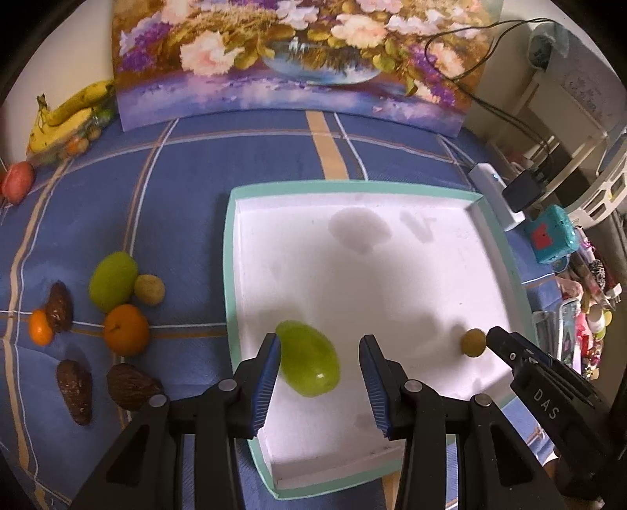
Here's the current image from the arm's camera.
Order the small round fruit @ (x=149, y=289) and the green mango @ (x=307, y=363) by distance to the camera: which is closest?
the green mango
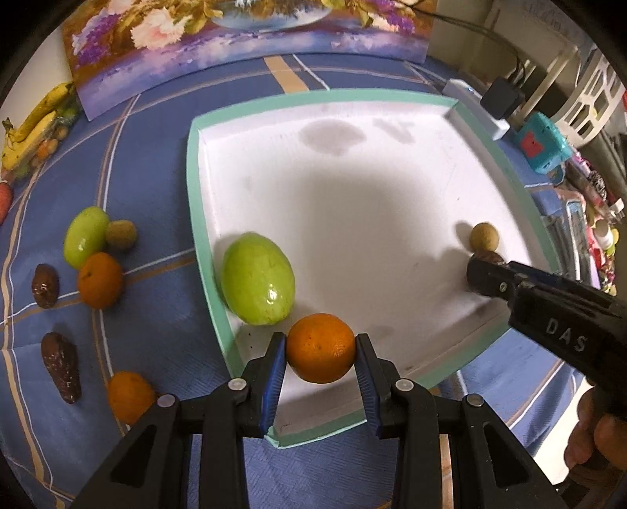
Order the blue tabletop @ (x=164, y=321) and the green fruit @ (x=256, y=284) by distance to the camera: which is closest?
the green fruit
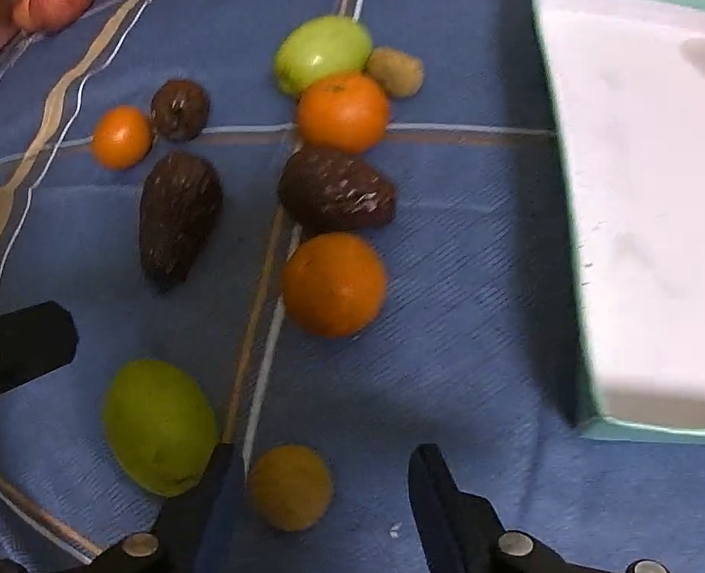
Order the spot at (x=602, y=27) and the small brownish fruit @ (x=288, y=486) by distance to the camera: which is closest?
the small brownish fruit @ (x=288, y=486)
